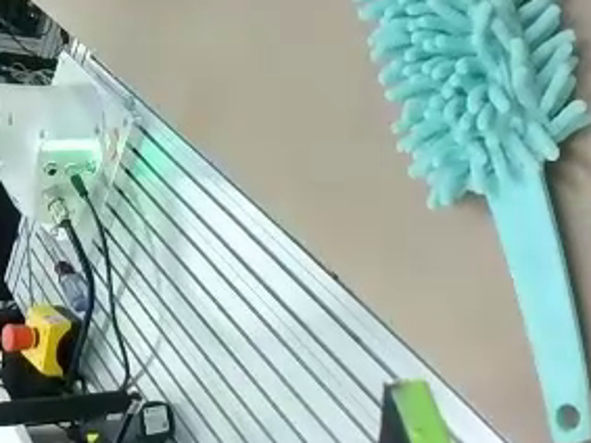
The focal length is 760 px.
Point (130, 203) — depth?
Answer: It's about 91.0 cm away.
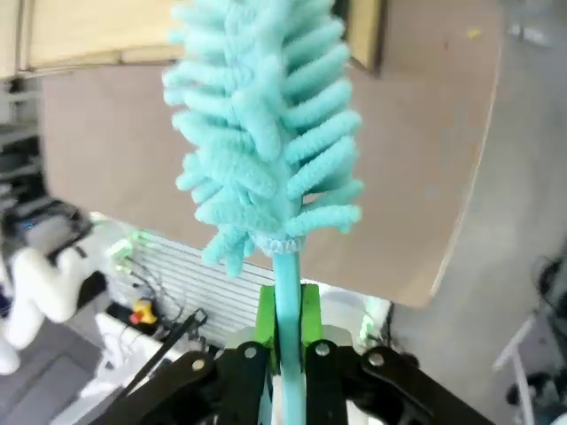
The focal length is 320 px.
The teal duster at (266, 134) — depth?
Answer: It's about 9.6 cm away.
